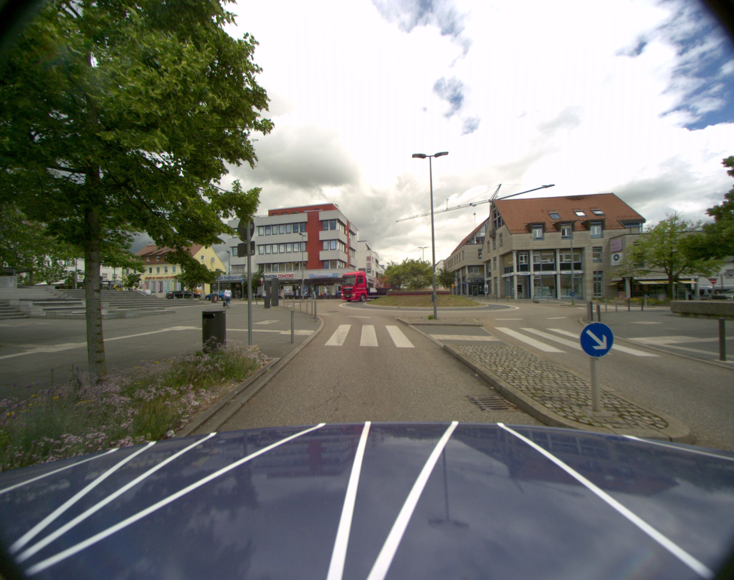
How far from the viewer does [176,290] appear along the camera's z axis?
3.80m

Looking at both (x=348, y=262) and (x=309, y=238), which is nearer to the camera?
(x=309, y=238)

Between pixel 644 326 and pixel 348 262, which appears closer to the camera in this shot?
pixel 644 326

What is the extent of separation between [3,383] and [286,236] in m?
45.8

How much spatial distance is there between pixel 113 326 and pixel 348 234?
4413 cm

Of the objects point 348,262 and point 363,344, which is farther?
point 348,262

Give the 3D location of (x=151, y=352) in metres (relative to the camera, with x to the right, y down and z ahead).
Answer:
(-5.62, 1.54, 6.68)

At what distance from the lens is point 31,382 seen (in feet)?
15.1

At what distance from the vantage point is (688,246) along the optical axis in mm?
18939

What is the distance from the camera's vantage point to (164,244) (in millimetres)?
2419

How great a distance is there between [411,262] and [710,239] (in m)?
21.6

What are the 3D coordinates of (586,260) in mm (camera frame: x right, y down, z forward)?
(30129, -4454, 35697)

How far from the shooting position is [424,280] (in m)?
26.2

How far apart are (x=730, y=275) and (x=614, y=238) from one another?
18758 millimetres

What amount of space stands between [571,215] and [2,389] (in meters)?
51.7

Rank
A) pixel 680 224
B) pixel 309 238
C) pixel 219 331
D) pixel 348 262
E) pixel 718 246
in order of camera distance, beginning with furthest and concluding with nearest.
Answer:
pixel 348 262 > pixel 309 238 > pixel 680 224 > pixel 718 246 > pixel 219 331

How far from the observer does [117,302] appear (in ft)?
59.7

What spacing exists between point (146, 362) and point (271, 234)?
46927 mm

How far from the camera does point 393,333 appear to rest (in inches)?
405

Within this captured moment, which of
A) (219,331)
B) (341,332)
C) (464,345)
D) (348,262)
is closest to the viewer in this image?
(219,331)

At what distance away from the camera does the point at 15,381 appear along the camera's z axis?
4.59 metres

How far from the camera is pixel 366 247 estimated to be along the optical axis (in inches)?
2587

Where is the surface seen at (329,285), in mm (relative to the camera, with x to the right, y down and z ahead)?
(-6560, -1240, 43838)
